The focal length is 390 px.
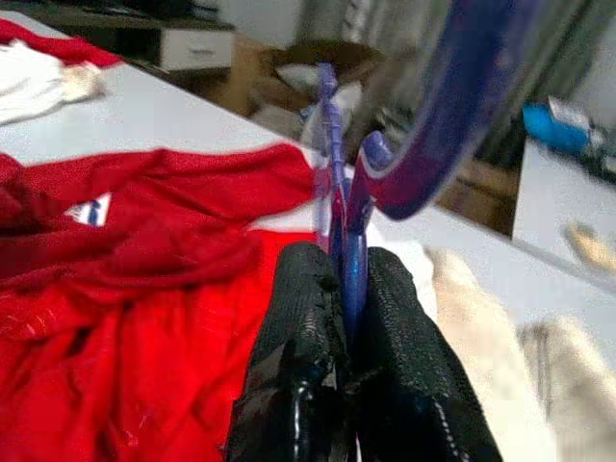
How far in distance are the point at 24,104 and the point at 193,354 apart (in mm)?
566

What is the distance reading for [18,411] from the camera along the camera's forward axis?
190mm

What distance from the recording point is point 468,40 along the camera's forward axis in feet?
0.134

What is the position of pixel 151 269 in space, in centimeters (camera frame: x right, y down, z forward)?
(-11.3, 3.0, 27.6)

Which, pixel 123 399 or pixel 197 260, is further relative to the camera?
pixel 197 260

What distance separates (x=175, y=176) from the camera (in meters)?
0.486

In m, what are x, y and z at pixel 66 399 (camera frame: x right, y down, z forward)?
(-0.126, 0.090, 0.200)

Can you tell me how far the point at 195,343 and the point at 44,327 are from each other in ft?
0.307

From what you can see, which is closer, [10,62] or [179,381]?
[179,381]

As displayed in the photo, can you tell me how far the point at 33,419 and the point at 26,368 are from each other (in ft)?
0.148

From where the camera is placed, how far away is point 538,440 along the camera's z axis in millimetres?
295

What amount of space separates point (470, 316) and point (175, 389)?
28.1 cm

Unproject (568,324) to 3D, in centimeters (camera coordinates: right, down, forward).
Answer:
(24.1, 8.9, 35.3)

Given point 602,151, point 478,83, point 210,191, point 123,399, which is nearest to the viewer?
point 478,83

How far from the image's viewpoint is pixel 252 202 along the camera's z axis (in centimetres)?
50.1

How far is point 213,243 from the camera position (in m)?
0.313

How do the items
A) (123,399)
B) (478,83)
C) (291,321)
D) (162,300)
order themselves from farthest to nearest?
(162,300) → (123,399) → (291,321) → (478,83)

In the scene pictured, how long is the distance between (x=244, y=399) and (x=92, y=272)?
0.820ft

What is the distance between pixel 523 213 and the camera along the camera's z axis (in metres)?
0.718

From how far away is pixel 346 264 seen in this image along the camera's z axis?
3.01 inches

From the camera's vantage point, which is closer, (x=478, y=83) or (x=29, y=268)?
(x=478, y=83)

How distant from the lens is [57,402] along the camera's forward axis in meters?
0.198

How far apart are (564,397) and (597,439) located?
3.3 centimetres
